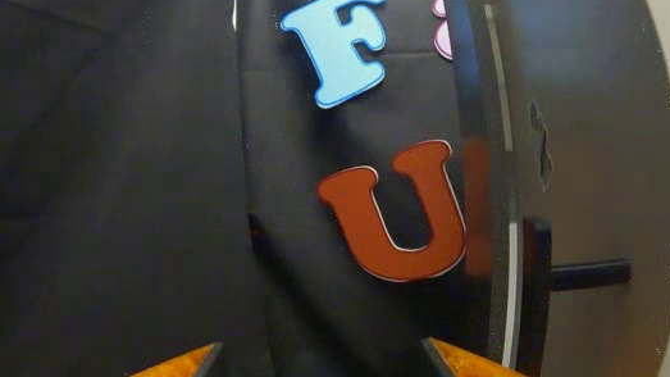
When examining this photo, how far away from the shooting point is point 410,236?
0.933 m

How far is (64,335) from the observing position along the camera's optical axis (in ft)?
1.670

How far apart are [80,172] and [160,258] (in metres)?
0.239

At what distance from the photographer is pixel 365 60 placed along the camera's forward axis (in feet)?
3.100

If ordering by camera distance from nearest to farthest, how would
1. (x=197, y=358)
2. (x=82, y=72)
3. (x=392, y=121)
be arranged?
1. (x=197, y=358)
2. (x=82, y=72)
3. (x=392, y=121)

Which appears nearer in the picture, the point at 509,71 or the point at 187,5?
the point at 509,71

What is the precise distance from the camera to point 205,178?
2.719ft

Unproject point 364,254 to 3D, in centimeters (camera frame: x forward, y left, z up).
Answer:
(97.3, -6.9, -17.8)

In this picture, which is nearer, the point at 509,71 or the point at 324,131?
the point at 509,71

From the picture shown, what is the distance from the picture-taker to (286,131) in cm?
98.0

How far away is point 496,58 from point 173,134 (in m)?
0.617

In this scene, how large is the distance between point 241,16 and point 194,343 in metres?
0.886

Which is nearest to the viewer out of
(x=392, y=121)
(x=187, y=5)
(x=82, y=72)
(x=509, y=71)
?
(x=509, y=71)

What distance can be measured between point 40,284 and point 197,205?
14.88 inches

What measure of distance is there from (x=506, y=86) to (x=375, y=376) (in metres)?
0.945

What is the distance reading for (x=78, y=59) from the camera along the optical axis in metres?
0.539

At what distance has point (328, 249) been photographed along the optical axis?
0.990 metres

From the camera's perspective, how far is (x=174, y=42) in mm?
739

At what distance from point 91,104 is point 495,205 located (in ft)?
1.986

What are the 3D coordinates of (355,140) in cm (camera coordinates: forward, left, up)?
(96.2, -4.8, 12.7)

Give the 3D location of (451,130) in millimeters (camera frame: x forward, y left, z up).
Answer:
(898, -262, 147)

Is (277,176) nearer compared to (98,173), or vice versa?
(98,173)

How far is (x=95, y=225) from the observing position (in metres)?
0.585
